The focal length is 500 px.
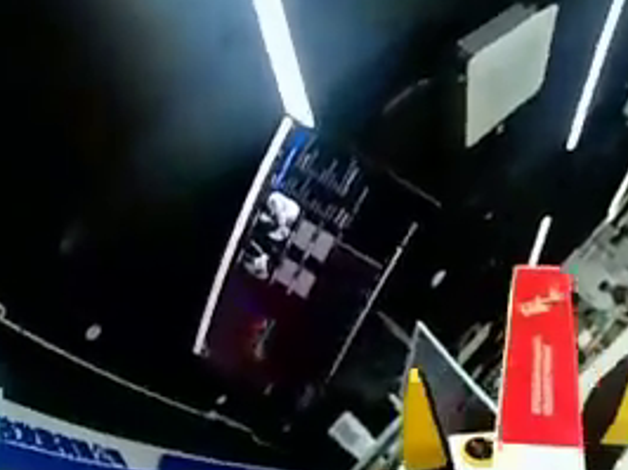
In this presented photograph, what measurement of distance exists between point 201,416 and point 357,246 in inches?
122.92

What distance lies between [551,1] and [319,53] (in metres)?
1.965

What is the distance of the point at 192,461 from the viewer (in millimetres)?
3078

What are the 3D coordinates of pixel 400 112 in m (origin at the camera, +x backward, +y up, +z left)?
(-3.255, 0.816, -0.538)

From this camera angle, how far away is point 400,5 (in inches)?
104.08

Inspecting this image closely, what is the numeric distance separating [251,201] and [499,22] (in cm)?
278.0

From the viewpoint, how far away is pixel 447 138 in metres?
3.711

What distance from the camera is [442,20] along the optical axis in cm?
288.2

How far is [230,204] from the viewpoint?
2773 mm

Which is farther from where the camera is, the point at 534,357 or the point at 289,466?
the point at 289,466

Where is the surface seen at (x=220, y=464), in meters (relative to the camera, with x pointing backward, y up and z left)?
(-3.437, -1.602, 0.821)

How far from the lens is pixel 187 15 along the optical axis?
197.8 centimetres

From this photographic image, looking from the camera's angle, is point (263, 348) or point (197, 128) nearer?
point (263, 348)

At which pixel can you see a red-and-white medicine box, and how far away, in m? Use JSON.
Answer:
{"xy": [537, 454], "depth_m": 0.106}

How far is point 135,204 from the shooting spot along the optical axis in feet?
7.938

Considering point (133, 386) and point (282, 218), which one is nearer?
point (282, 218)

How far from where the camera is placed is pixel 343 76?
278.0cm

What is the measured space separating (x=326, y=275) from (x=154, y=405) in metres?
2.628
